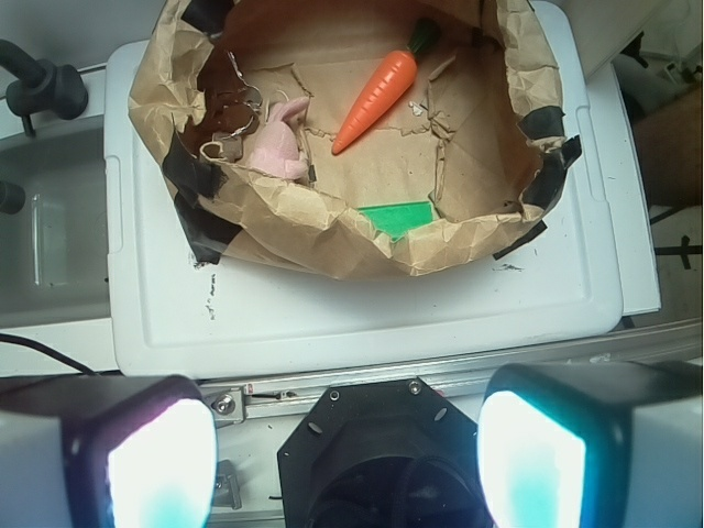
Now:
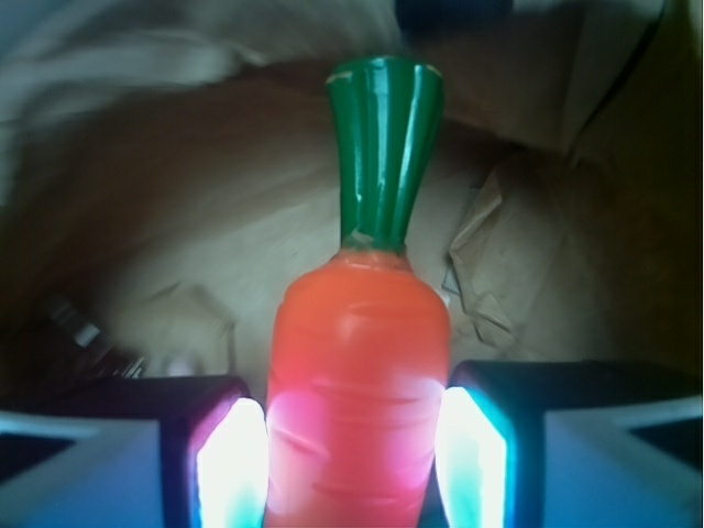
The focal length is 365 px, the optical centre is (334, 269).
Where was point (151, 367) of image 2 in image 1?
[272, 92]
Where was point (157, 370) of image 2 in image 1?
[275, 94]
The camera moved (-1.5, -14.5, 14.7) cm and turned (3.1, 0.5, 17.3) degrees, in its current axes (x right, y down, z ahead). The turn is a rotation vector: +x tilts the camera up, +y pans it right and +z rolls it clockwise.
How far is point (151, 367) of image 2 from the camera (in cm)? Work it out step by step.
Match in image 1: (272, 92)
Lens distortion: small
With the camera's turn undone = (272, 92) rotated by (-3.1, -0.5, -17.3) degrees = (224, 141)
Shift in y = 141 - 367 = -226 px
Pixels from centre = 141 - 269 = -128 px
Depth = (focal length · move down - pixels from centre · move ahead) / shift = (365 · (-14.5) - (-128) · 14.7) / (-226) = (-5292.5 - (-1881.6)) / (-226) = -3410.9 / (-226) = 15.1 cm
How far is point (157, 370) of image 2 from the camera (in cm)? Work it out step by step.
Match in image 1: (275, 94)
Lens distortion: small
With the camera's turn undone = (275, 94) rotated by (-3.1, -0.5, -17.3) degrees = (228, 142)
Shift in y = 142 - 370 = -228 px
Pixels from centre = 142 - 269 = -127 px
Depth = (focal length · move down - pixels from centre · move ahead) / shift = (365 · (-14.5) - (-127) · 14.7) / (-228) = (-5292.5 - (-1866.9)) / (-228) = -3425.6 / (-228) = 15.0 cm
